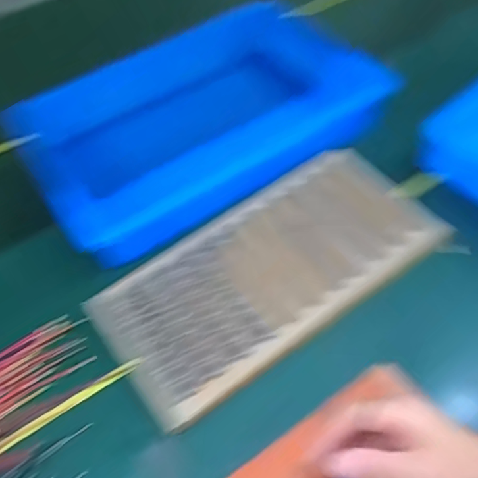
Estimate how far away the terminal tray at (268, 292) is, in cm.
53.8
